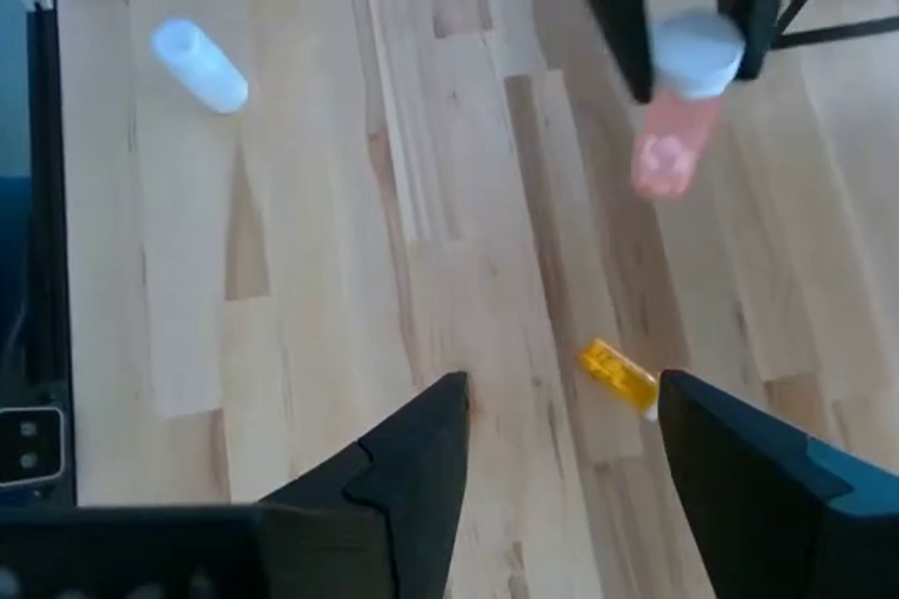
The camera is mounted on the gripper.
Query: Moving forward 45 cm along where it's aimed, does the hand stay short of the white cap near (187, 50)?
A: Yes
B: No
Result: B
Query: Where is the white cap near (187, 50) vertically relative to where my hand is pointing, in the wrist camera image?
A: down: 8.3 cm
B: up: 8.3 cm
Result: B
Query: Say whether the white cap near (187, 50) is left of the gripper.
A: Yes
B: No
Result: A
